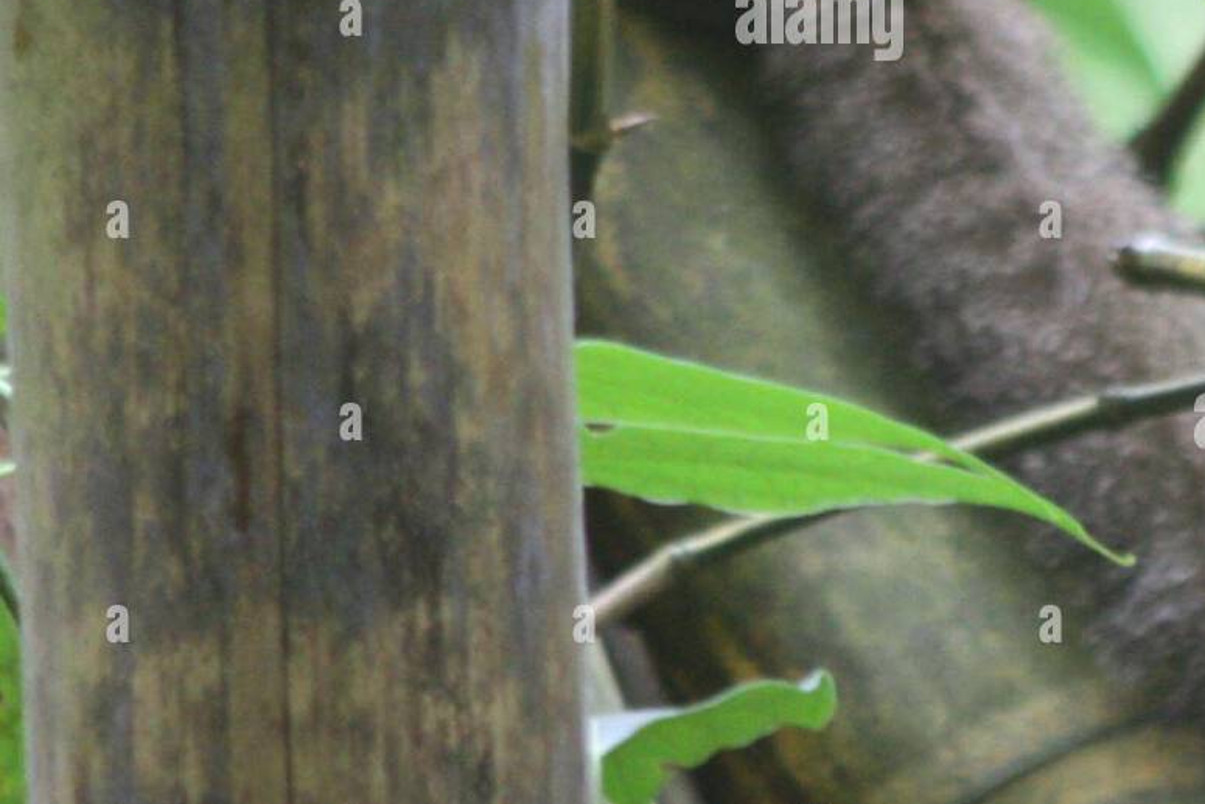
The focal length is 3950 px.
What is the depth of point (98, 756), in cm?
83.7
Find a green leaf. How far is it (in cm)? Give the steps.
Location: (770, 445)
Endpoints: (580, 406), (1129, 562)
Size in pixels = sqrt((1129 - 580)**2 + (562 - 406)**2) = 571 px
Real size ~ 13.2 cm
Distance from the camera = focal length * real size / size in pixels = 3950 * 13.2 / 571 = 91.3 cm
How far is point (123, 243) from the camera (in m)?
0.838
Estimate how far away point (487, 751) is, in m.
0.842
